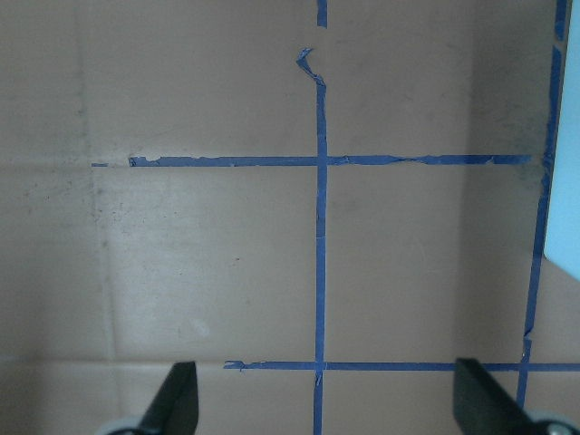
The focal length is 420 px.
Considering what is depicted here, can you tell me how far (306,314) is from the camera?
1.587ft

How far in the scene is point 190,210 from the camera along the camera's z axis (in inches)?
18.28

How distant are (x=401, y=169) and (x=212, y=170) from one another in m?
0.203

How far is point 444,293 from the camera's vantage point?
1.552 ft

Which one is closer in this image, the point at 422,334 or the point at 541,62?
the point at 541,62

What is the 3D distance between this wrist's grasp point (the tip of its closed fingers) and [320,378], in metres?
0.366

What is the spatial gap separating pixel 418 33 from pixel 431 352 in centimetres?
35.2

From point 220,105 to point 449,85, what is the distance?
0.237m

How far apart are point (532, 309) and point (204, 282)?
374 mm

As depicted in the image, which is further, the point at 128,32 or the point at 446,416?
the point at 446,416

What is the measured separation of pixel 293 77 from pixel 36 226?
0.332 m

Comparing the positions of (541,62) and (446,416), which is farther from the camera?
(446,416)

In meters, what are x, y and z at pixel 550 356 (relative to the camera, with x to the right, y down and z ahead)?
(0.296, 0.165, 0.484)

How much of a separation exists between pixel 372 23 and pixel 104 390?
52.1 cm

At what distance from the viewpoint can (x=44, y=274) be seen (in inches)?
19.08

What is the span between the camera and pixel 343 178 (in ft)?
1.481

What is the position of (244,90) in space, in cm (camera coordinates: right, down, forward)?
(-5.3, -13.0, 43.7)

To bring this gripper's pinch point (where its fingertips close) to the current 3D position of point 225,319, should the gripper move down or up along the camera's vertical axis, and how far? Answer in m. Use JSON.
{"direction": "down", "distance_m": 0.062}

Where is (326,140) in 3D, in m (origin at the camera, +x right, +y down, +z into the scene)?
(0.033, -0.079, 0.444)

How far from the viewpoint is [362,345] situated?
0.489 meters

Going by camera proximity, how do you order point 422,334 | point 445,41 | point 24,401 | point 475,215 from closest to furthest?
point 445,41
point 475,215
point 422,334
point 24,401

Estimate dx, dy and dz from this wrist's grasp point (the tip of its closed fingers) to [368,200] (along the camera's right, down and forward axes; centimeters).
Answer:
(6.8, -7.5, 29.6)

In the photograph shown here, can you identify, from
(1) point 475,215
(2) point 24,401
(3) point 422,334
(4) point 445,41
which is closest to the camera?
(4) point 445,41

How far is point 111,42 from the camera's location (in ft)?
1.416

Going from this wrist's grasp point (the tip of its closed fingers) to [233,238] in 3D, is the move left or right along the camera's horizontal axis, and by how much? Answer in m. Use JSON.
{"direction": "left", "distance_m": 0.080}

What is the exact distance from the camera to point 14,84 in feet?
1.455

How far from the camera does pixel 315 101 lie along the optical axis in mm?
437
